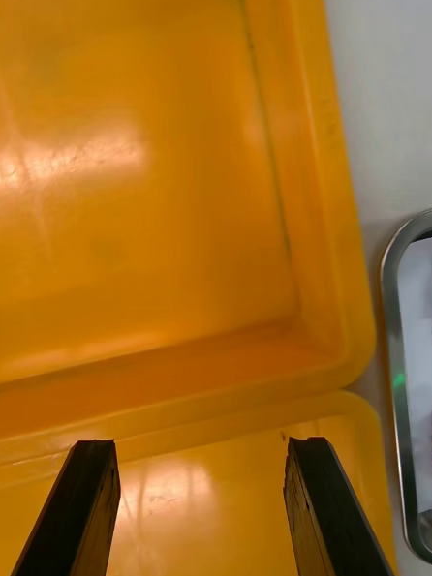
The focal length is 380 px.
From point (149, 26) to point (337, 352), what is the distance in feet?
0.709

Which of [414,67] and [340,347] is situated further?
[414,67]

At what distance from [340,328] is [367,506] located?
110 mm

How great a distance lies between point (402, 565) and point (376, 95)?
35.9 centimetres

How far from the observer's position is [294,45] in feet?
0.543

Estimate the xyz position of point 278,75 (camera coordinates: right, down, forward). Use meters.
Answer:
(0.033, -0.112, 0.195)

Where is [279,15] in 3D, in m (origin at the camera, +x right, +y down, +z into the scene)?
(0.030, -0.129, 0.174)

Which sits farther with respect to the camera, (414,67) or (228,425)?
(414,67)

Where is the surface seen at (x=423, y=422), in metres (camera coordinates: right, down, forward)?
(0.153, 0.099, 0.288)

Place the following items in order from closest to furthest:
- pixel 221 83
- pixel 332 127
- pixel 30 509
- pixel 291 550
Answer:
pixel 332 127, pixel 221 83, pixel 30 509, pixel 291 550

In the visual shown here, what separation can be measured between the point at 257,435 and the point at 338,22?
27.9 cm

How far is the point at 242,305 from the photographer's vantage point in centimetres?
25.9

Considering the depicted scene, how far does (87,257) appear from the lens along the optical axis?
244 mm

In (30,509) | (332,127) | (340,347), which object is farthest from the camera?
(30,509)

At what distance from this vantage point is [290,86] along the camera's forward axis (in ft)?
0.599

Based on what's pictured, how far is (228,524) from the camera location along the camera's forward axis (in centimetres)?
29.7

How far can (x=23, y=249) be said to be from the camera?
240 millimetres

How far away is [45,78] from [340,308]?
21.5 centimetres

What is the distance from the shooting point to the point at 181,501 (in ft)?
0.951

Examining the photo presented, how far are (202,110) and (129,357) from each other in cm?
16.8

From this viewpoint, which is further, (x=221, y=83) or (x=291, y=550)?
(x=291, y=550)

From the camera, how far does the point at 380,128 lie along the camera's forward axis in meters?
0.241

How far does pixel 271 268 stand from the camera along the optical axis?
0.836ft
